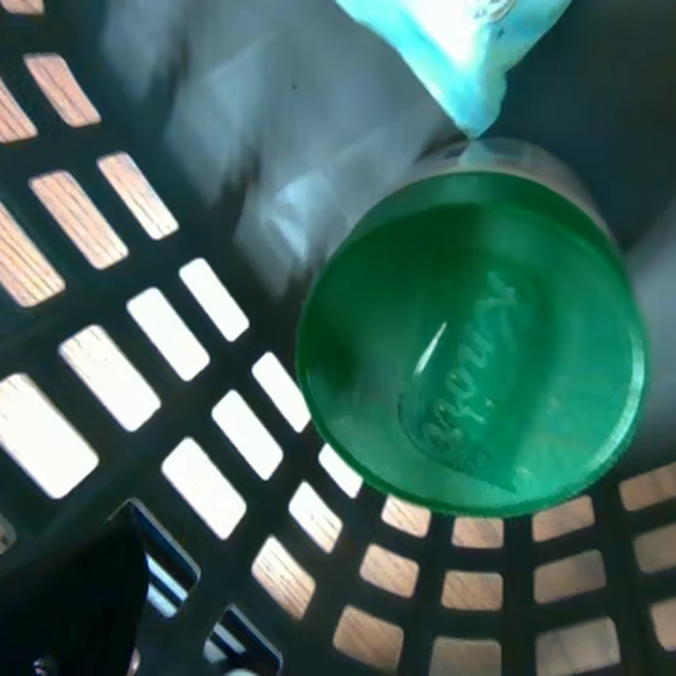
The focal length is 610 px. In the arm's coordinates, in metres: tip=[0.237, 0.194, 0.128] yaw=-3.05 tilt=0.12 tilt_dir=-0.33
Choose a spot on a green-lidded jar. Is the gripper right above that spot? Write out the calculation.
Green-lidded jar: pixel (474, 340)
Going straight down, the gripper lands at: (441, 456)
Gap right in the picture ≈ 0.005 m
Gap up in the picture ≈ 0.025 m
Picture right, in the arm's axes = (cos(yaw), sin(yaw)) = (cos(-3.05), sin(-3.05)) = (-0.996, -0.091)
Picture up, in the arm's axes = (-sin(yaw), cos(yaw)) = (0.091, -0.996)
Move = gap right × picture right + gap up × picture up = 0.005 × (-0.996, -0.091) + 0.025 × (0.091, -0.996) = (-0.003, -0.025) m
Target = tip + move = (0.237, 0.194) + (-0.003, -0.025) = (0.234, 0.169) m
Distance to move = √((-0.003)² + (-0.025)²) = 0.025 m
Lined up (within 0.02 m)? 0.025 ≥ 0.02, so no
